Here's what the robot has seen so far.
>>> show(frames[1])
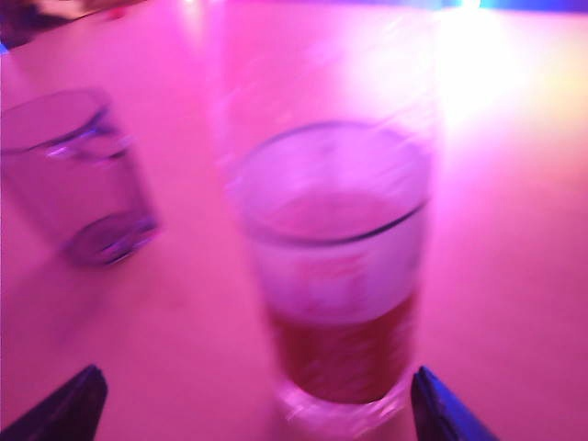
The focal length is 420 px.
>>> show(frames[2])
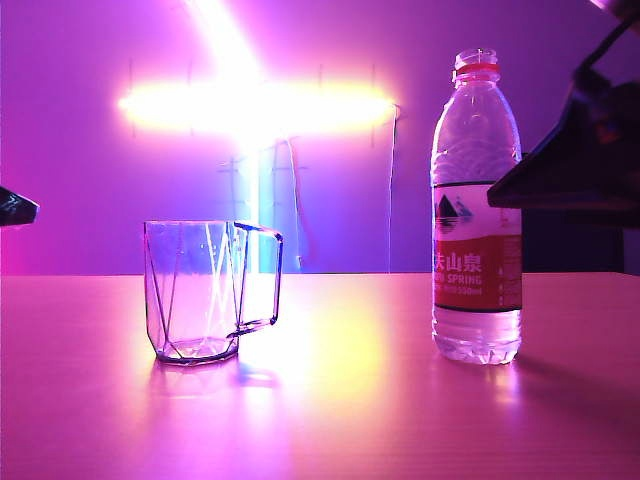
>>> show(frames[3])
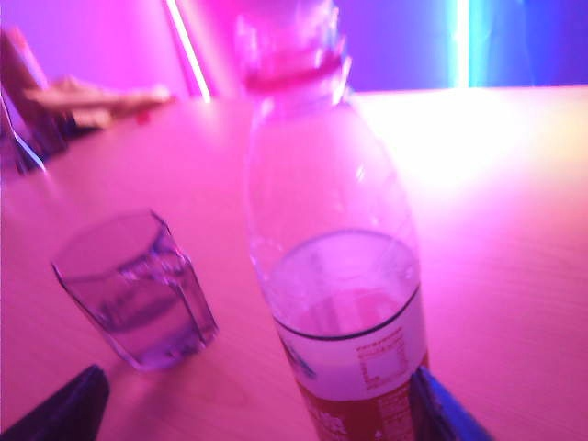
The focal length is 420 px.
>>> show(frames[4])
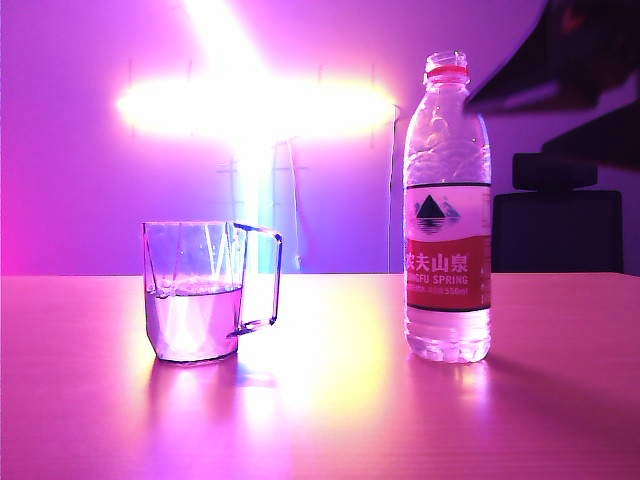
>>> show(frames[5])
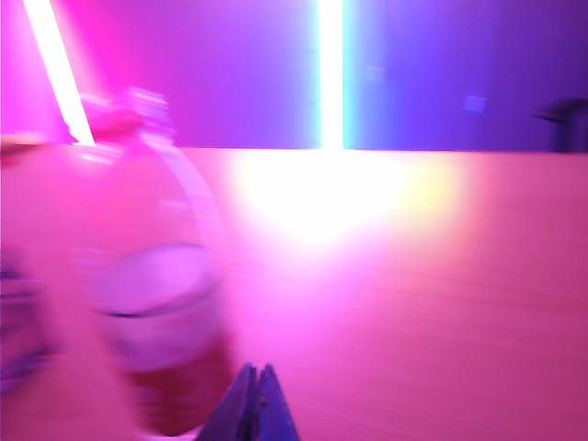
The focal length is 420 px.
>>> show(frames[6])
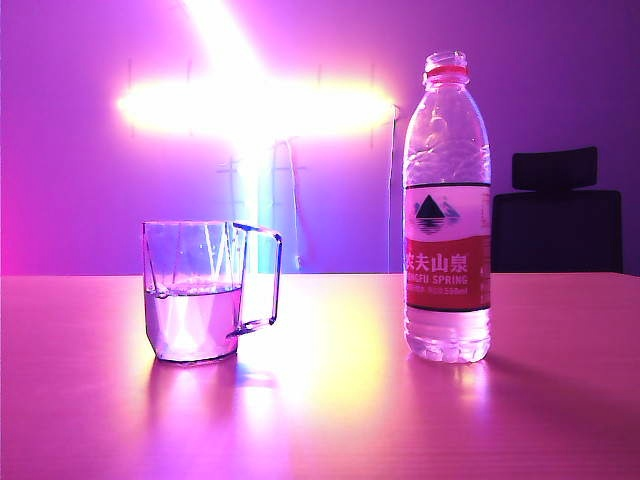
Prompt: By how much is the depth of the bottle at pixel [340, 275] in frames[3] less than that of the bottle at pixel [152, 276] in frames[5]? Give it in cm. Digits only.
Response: 5.4

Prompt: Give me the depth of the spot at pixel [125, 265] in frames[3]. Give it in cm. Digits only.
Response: 27.2

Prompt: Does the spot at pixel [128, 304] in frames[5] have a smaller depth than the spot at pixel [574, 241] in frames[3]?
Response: yes

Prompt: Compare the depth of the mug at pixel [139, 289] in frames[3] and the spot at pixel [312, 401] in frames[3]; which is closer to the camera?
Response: spot at pixel [312, 401] in frames[3]

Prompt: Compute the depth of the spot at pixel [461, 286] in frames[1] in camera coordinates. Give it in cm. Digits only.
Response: 25.2

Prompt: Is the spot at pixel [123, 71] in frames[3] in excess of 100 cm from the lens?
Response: yes

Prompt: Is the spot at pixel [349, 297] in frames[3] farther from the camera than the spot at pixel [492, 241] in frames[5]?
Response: no

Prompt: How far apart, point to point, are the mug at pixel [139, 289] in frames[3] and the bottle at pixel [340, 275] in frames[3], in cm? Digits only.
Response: 17.9

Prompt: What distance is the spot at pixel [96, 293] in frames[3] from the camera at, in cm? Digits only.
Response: 27.3

